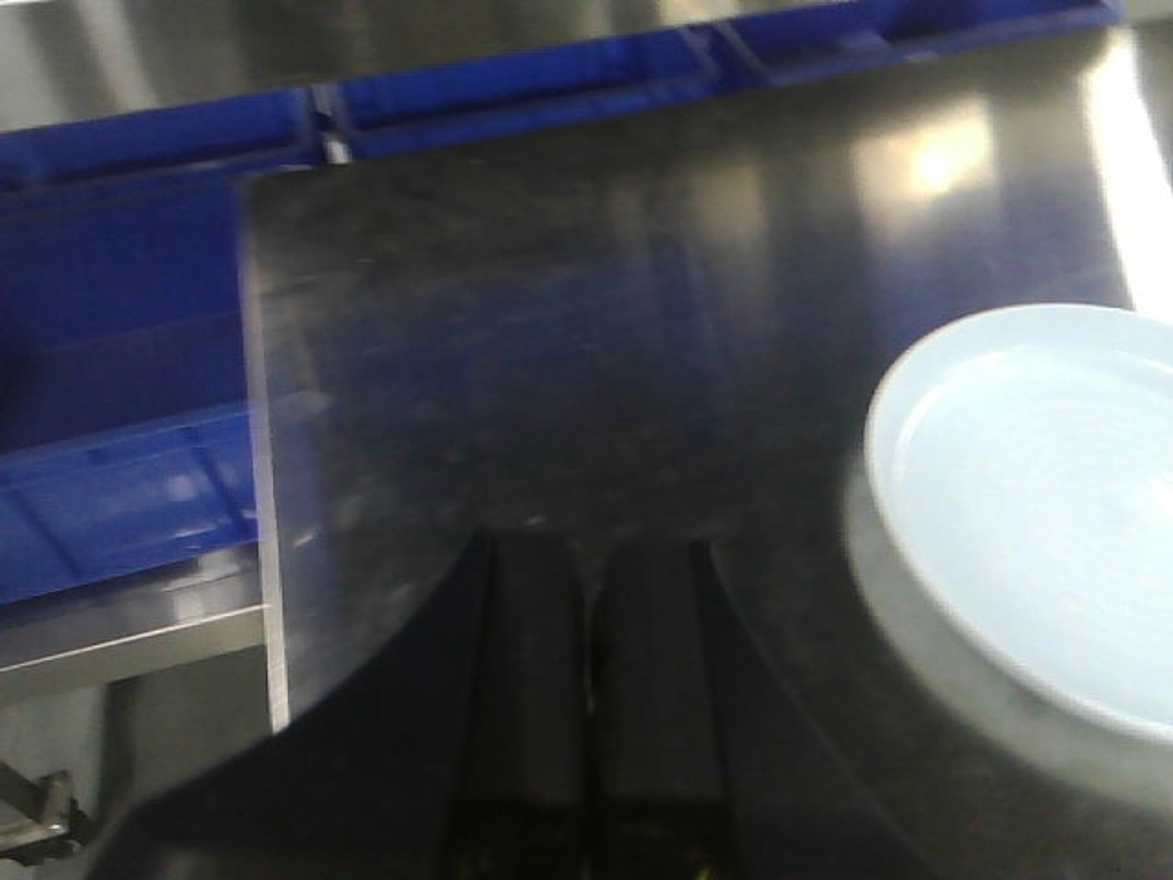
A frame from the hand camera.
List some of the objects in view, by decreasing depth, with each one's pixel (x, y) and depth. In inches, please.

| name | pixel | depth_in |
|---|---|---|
| blue plastic crate | [123, 501] | 27.8 |
| white plate | [1019, 461] | 13.4 |

